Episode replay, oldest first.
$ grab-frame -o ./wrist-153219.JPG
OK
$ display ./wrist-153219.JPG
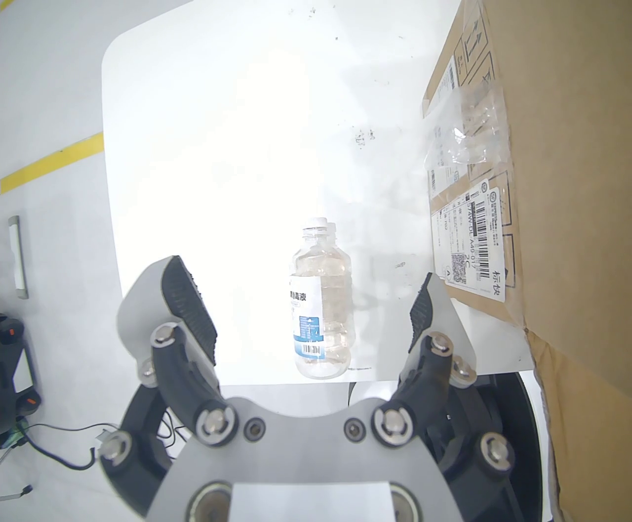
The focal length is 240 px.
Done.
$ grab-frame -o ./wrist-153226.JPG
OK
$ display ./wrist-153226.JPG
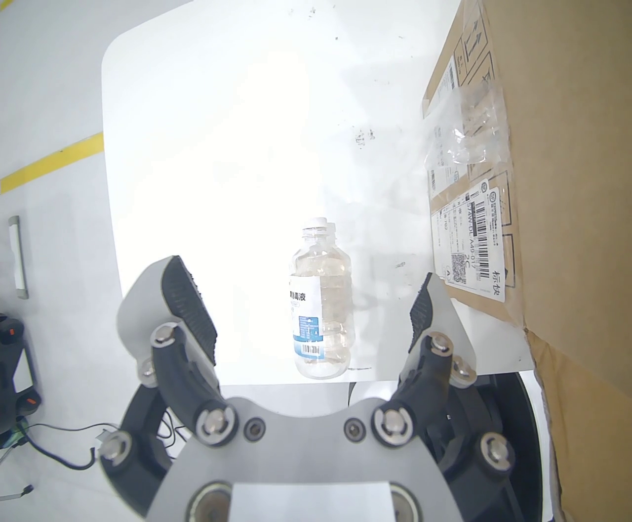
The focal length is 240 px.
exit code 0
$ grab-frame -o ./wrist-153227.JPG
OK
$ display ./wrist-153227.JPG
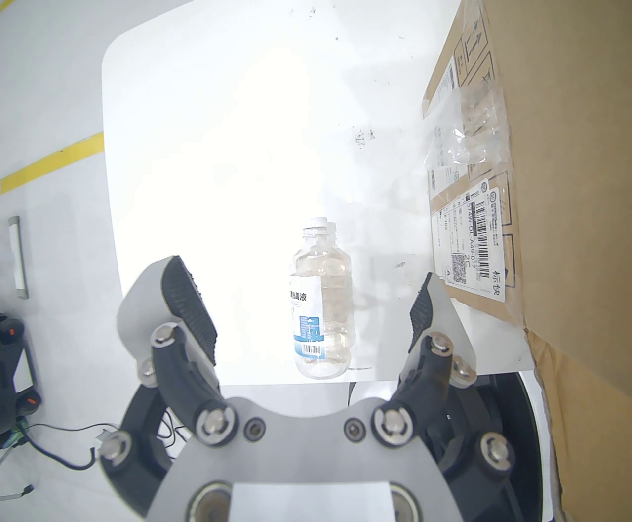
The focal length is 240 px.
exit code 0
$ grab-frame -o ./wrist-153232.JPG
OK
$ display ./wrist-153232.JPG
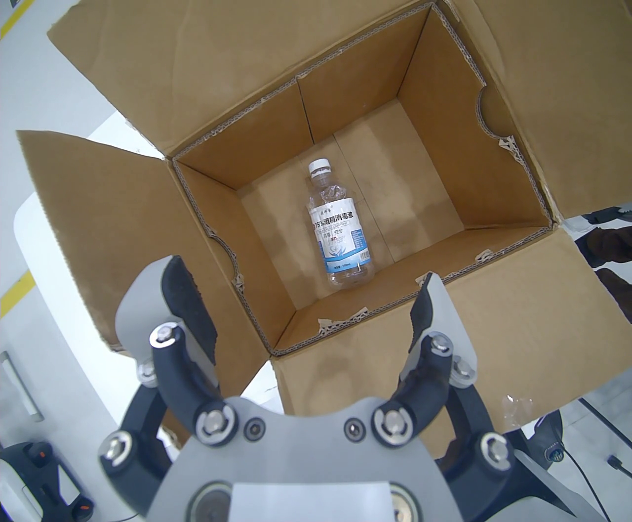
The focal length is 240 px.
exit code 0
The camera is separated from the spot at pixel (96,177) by 158 millimeters.
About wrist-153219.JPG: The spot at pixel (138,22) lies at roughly 1013 millimeters from the camera.
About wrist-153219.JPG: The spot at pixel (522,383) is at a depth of 518 millimeters.
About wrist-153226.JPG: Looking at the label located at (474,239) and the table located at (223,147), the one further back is the table.
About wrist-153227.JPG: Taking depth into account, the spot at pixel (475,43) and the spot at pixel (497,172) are 90 millimeters apart.
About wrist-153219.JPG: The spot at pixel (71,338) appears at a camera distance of 1170 millimeters.
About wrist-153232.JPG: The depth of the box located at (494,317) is 191 millimeters.
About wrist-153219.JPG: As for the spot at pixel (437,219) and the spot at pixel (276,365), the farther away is the spot at pixel (276,365).
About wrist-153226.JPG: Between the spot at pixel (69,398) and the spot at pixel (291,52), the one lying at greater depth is the spot at pixel (69,398).
